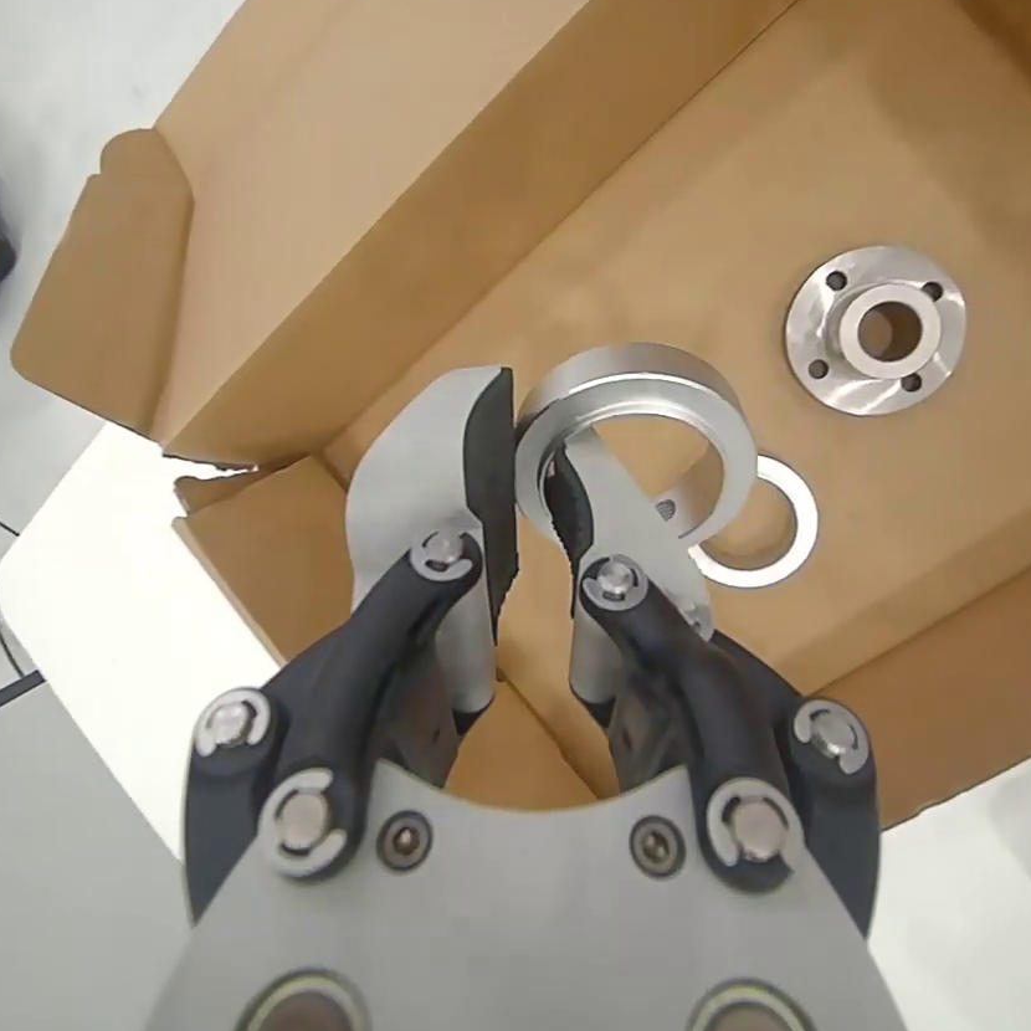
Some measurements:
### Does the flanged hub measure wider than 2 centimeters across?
Yes

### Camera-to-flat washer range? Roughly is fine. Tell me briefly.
The depth at the flat washer is 21 centimeters.

